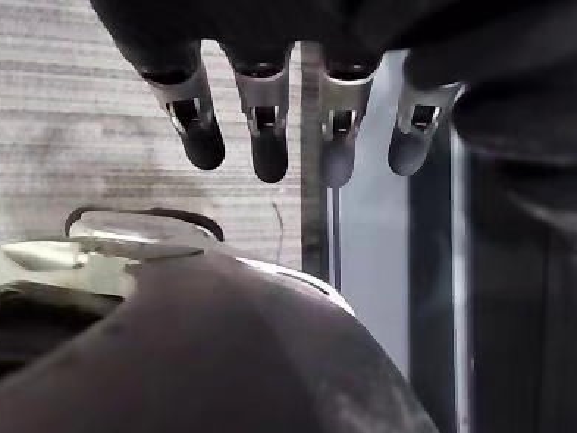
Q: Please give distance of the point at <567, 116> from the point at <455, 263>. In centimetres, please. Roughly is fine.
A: 55 centimetres.
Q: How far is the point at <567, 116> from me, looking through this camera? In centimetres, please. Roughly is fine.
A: 6 centimetres.
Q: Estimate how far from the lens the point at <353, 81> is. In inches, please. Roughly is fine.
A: 5 inches.
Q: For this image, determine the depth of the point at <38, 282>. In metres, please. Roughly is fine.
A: 0.12 metres.
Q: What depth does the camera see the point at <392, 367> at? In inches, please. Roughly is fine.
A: 4 inches.
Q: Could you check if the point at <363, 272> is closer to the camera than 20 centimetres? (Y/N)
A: N.
